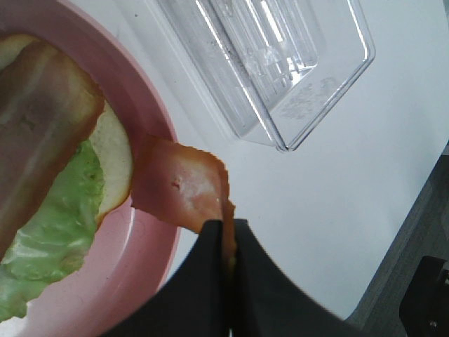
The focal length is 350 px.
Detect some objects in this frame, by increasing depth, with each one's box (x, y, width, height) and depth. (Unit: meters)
1. green lettuce leaf: [0, 140, 105, 182]; 0.162 m
2. bread slice: [0, 34, 133, 191]; 0.176 m
3. pink bowl: [0, 0, 178, 337]; 0.209 m
4. clear plastic container: [157, 0, 218, 151]; 0.288 m

